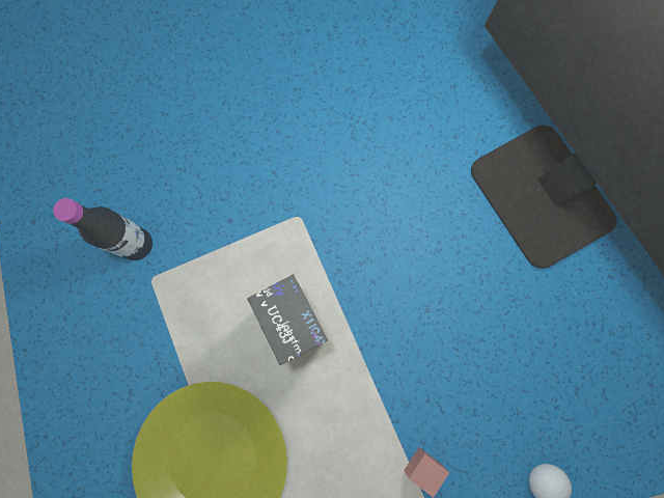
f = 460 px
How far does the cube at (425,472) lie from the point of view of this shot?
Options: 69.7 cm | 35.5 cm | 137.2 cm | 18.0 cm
69.7 cm
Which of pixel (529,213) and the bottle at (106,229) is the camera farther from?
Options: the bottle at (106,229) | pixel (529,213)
pixel (529,213)
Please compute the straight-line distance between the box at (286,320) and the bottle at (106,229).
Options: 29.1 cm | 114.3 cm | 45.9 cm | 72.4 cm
29.1 cm
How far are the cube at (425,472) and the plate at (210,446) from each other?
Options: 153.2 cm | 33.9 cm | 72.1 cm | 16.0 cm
33.9 cm
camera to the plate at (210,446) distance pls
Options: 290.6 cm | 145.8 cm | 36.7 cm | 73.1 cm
73.1 cm
